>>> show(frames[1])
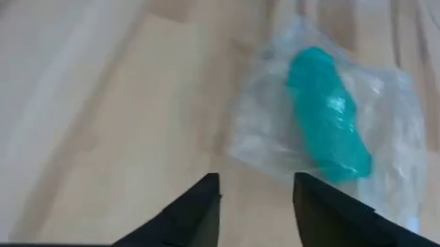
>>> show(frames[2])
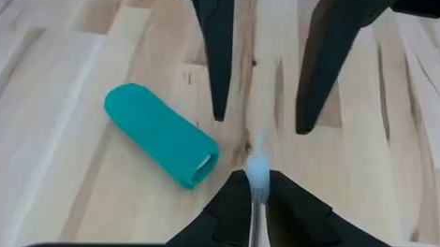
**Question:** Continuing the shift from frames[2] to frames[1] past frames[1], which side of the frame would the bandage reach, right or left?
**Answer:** right

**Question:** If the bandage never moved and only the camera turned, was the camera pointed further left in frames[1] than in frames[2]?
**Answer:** yes

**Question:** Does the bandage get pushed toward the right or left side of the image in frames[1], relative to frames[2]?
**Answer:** right

